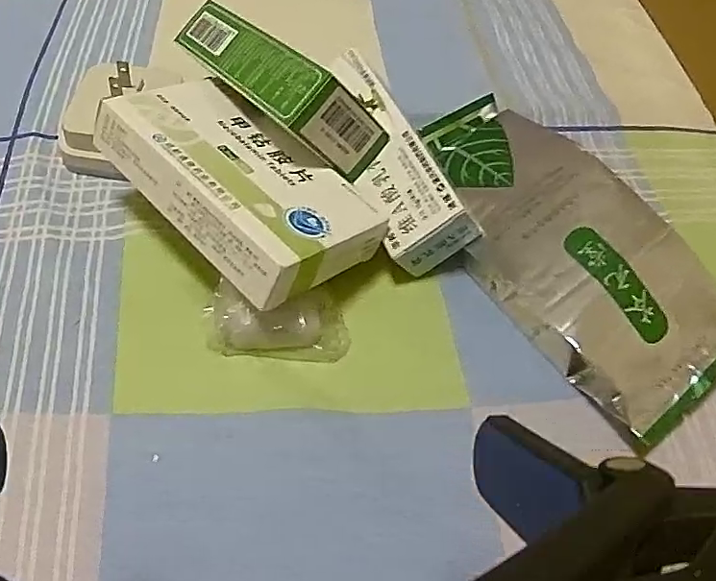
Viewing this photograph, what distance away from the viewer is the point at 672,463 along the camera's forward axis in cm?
28.4

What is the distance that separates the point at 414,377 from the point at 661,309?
0.114 meters

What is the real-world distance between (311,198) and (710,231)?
0.766ft

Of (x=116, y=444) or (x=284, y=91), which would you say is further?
(x=284, y=91)

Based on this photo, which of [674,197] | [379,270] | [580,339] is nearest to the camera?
[580,339]

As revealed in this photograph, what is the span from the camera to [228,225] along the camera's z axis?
27.1 centimetres

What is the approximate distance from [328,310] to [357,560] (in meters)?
0.109

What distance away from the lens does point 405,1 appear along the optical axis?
47.6cm

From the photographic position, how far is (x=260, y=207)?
0.280 m

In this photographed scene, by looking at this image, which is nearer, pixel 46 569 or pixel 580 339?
pixel 46 569

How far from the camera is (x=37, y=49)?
0.409 metres

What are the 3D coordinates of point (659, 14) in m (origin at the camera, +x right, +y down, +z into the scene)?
(0.240, -0.205, 0.491)

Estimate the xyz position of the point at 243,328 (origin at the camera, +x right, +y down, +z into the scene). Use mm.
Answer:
(-46, 16, 288)

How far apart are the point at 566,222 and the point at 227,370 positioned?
0.164 meters

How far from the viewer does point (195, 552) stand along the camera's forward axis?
243 mm

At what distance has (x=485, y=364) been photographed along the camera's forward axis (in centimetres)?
30.7

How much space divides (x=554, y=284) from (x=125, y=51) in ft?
0.967

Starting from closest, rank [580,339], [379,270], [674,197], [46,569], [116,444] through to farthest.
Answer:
1. [46,569]
2. [116,444]
3. [580,339]
4. [379,270]
5. [674,197]

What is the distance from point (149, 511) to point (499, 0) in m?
0.423

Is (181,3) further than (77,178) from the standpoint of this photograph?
Yes

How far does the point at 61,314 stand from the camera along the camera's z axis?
29.7 cm

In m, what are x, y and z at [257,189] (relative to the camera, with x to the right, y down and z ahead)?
(-0.041, -0.041, 0.288)

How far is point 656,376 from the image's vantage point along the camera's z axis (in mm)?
285
